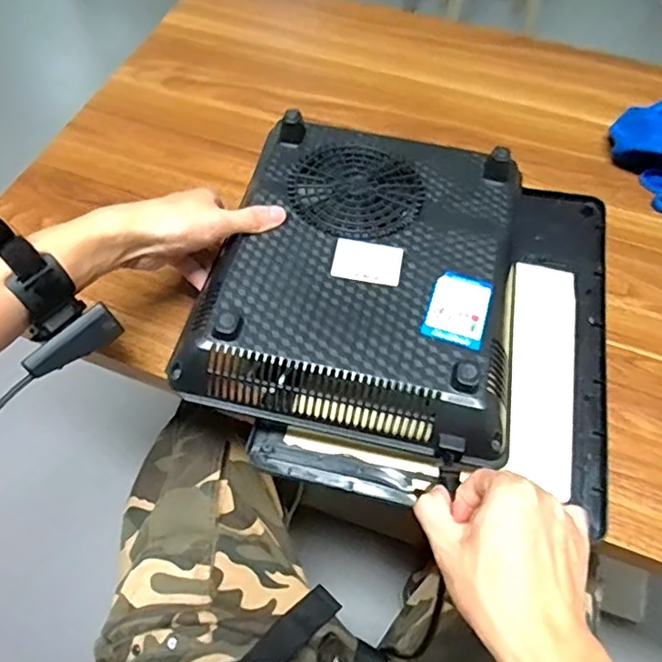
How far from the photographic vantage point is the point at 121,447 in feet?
2.24

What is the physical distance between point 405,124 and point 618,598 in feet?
3.15

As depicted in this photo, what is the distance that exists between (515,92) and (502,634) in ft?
1.96

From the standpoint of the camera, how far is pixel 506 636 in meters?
0.32

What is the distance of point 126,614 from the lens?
0.57 meters

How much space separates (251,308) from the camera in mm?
457

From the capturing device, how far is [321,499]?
1.12 m

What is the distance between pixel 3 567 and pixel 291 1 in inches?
31.59

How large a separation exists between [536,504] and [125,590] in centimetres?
42.8

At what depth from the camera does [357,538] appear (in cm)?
107.3

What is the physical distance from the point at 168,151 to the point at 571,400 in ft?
1.59

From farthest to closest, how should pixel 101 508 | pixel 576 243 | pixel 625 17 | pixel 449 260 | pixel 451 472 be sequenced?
pixel 625 17
pixel 101 508
pixel 576 243
pixel 449 260
pixel 451 472

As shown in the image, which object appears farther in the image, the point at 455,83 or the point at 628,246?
the point at 455,83

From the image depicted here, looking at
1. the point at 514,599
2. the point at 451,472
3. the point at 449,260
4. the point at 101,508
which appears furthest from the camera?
the point at 101,508

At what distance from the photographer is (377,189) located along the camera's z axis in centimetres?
54.1

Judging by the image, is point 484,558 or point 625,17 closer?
point 484,558

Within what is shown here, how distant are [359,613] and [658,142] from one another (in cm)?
84.1

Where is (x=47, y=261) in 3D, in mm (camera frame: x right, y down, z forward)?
(-191, -47, 399)

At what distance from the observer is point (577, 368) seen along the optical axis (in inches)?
20.19

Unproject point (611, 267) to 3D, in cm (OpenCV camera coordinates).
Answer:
(27.4, -6.2, 57.8)

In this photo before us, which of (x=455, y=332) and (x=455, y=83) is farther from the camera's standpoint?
(x=455, y=83)

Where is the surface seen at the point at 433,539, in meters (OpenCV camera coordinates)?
(0.063, 0.129, 0.365)

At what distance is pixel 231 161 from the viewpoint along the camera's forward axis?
65.5 centimetres
